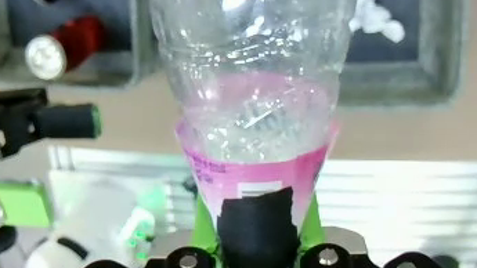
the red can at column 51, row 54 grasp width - 2 inches.
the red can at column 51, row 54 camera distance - 22 inches.
